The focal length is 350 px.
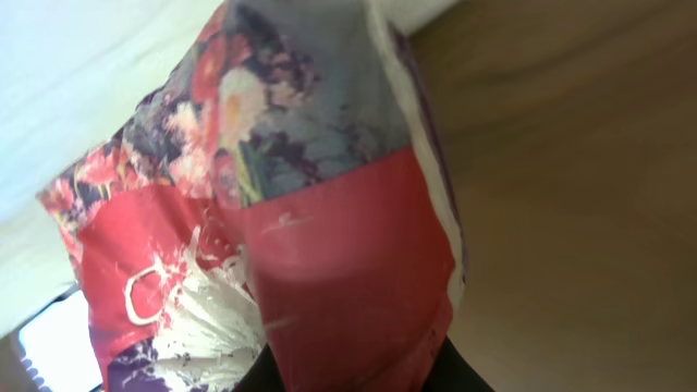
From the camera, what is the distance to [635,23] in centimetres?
23.8

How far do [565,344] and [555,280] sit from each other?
0.04 m

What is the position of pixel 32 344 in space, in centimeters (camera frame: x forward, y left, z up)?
(28.9, 25.8, -12.4)

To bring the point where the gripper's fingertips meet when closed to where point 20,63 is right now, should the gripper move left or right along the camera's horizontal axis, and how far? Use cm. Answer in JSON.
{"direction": "left", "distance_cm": 17.0}

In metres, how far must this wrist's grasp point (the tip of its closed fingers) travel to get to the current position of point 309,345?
0.04

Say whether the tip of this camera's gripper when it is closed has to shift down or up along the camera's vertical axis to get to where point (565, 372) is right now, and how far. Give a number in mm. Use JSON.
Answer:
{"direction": "down", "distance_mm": 76}

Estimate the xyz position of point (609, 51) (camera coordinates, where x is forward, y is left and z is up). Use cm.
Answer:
(24.1, -18.2, 9.8)

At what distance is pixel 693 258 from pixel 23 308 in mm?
486

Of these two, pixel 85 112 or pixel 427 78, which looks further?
pixel 427 78

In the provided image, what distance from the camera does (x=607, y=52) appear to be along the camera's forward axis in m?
0.24

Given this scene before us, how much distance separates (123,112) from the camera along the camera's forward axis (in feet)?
0.78

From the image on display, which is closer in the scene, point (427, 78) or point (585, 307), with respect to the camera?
point (585, 307)

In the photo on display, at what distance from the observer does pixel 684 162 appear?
21.3cm

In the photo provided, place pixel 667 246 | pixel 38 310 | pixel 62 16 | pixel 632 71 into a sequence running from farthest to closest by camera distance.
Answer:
pixel 38 310, pixel 632 71, pixel 667 246, pixel 62 16

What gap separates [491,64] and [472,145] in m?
0.07

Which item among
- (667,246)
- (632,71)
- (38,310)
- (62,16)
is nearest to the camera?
(62,16)

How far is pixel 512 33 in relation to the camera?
0.27 meters

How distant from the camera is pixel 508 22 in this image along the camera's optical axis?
0.27m

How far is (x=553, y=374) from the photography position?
0.719 ft

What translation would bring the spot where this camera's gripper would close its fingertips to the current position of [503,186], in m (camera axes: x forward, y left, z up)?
(0.156, -0.113, 0.040)

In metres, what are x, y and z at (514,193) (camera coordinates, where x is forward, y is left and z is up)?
(0.248, -0.119, 0.001)

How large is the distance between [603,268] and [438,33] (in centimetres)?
21.3

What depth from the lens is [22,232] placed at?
0.978ft

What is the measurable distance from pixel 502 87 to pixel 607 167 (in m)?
0.09

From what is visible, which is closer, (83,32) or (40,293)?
(83,32)

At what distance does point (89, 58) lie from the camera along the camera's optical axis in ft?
0.64

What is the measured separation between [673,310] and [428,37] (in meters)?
0.25
